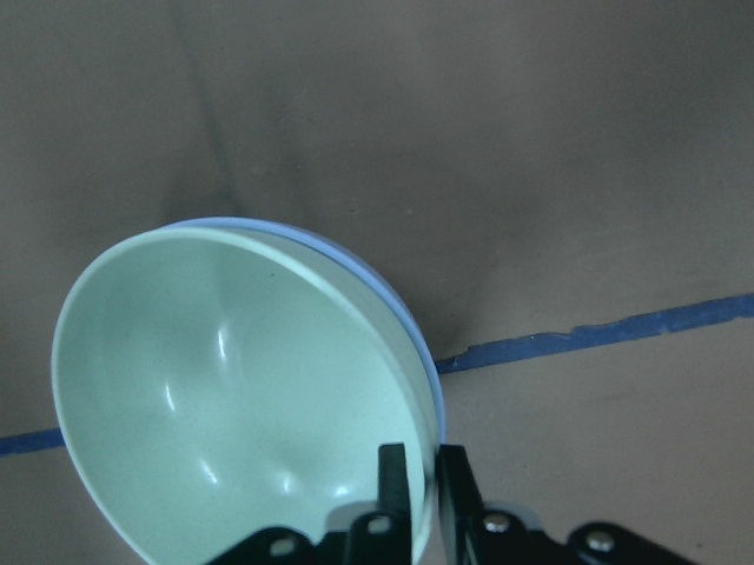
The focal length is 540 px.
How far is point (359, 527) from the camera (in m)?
0.112
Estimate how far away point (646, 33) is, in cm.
18.9
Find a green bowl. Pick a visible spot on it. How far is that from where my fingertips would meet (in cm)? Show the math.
Where the fingertips would meet: at (421, 483), depth ~ 16.0 cm
Green bowl: at (224, 399), depth ~ 22.5 cm
Forward = object depth - fingertip depth = 22.5 - 16.0 = 6.5 cm
Right of the fingertips ~ -7.7 cm
Down from the fingertips ~ -1.0 cm
Distance = sqrt(forward**2 + right**2 + down**2) = sqrt(6.5**2 + (-7.7)**2 + (-1.0)**2) = 10.1 cm
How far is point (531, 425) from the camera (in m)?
0.233
